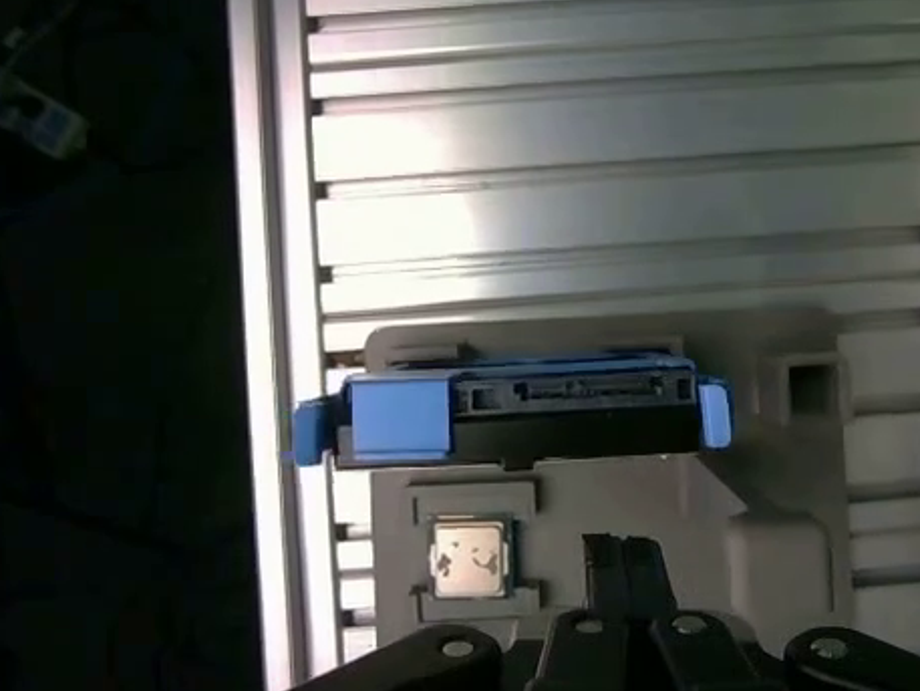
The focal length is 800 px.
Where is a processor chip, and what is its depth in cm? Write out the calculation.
Position in the image: (470, 548)
Edge pixels: (431, 559), (508, 559)
Size in the image = 508 - 431 = 77 px
Actual size ≈ 3.4 cm
Depth = focal length × actual size / size in the image = 800 × 3.4 / 77 = 35.3 cm
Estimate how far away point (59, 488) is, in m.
1.173
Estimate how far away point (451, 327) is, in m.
0.371
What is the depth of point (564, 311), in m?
0.376
